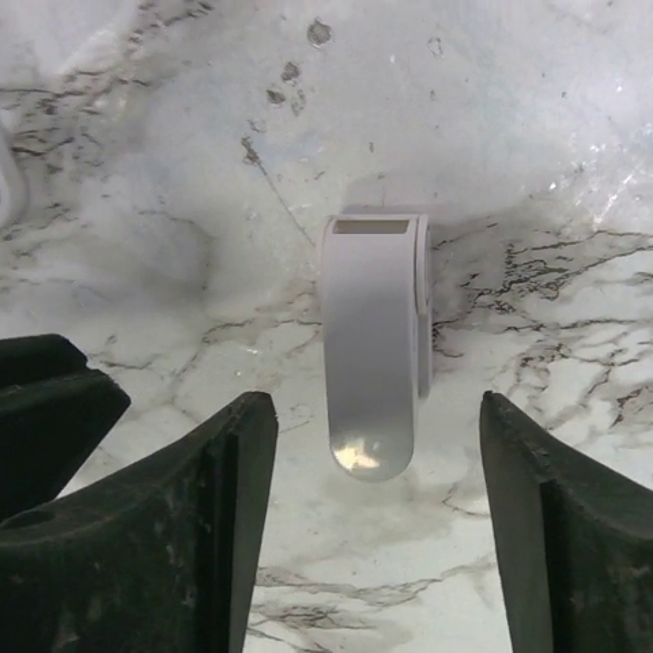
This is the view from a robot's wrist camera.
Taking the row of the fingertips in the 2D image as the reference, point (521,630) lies below it.
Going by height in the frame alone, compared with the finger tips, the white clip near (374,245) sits higher.
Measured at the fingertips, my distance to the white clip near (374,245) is 4.0 centimetres.
